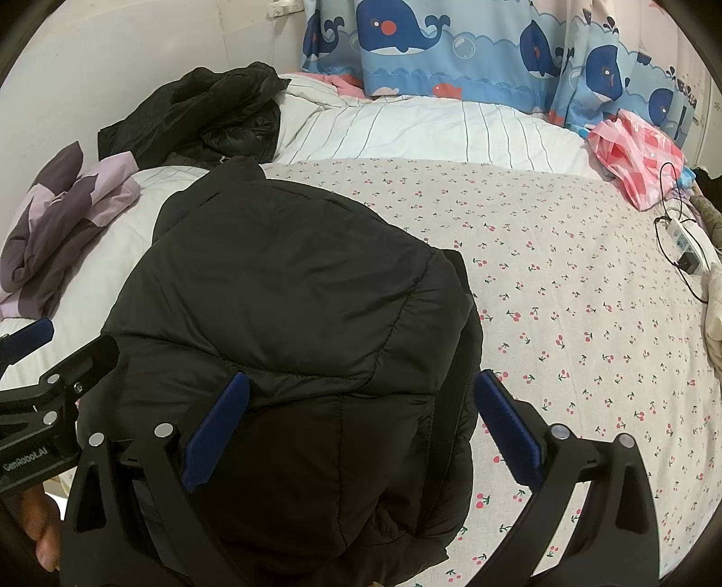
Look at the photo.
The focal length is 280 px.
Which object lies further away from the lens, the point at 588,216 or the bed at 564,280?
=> point at 588,216
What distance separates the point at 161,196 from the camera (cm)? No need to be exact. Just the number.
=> 40
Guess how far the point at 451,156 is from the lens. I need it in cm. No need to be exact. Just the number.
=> 53
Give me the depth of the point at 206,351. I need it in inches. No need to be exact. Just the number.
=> 5
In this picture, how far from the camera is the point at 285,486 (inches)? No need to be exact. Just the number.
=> 4
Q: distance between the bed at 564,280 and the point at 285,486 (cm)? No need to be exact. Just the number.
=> 38
